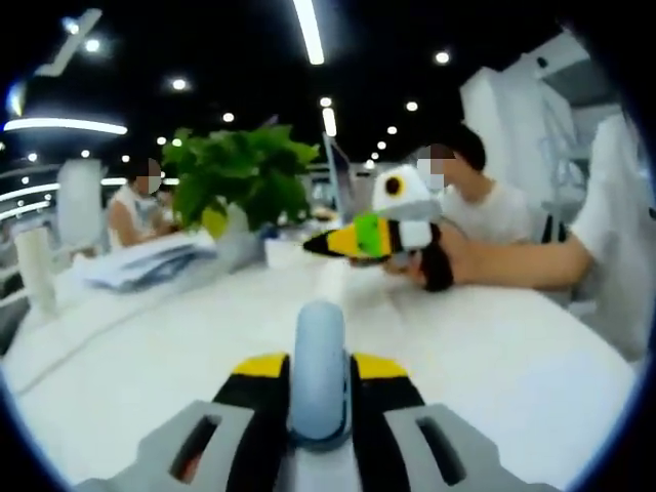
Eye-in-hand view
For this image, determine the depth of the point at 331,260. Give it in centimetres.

Maybe 38.9 cm.

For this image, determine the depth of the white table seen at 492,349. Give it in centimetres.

Maybe 12.2 cm.

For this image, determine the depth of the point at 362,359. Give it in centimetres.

Maybe 10.0 cm.

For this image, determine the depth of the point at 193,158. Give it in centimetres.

Maybe 27.7 cm.

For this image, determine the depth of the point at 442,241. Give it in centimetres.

Maybe 21.9 cm.

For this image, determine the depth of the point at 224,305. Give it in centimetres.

Maybe 21.9 cm.

